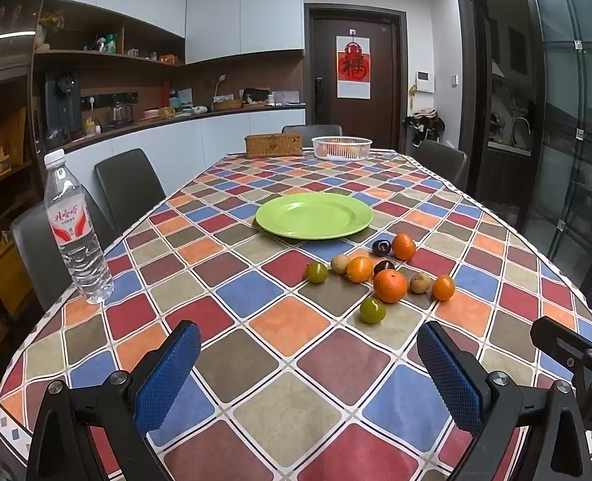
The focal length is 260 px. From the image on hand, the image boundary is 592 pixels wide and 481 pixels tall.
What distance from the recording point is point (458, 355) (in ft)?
0.240

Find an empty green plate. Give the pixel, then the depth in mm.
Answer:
(315, 215), 524 mm

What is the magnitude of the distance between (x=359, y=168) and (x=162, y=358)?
2.993 ft

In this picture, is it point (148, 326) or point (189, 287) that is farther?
point (189, 287)

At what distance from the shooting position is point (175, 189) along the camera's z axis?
163.3 cm

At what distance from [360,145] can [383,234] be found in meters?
0.676

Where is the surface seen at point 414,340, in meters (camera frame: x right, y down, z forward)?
(0.123, 0.104, 0.240)

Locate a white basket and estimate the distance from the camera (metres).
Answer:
[341, 148], 1.006 metres

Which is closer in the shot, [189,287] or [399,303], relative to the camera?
[399,303]

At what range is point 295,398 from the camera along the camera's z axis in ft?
0.640

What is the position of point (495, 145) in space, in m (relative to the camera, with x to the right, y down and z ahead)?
(1.714, -0.848, 1.695)

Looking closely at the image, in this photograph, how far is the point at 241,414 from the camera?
18.1 centimetres

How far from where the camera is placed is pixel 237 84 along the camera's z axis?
82.24 inches

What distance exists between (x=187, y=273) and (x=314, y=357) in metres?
0.233

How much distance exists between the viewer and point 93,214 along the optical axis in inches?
28.89

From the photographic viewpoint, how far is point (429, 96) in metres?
2.052

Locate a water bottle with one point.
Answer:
[76,231]

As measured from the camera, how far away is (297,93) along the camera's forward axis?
2104mm

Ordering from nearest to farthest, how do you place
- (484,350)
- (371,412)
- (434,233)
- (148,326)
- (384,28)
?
(371,412) < (484,350) < (148,326) < (434,233) < (384,28)

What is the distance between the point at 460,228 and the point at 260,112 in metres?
1.954

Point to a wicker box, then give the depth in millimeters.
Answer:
(273, 145), 1121 millimeters
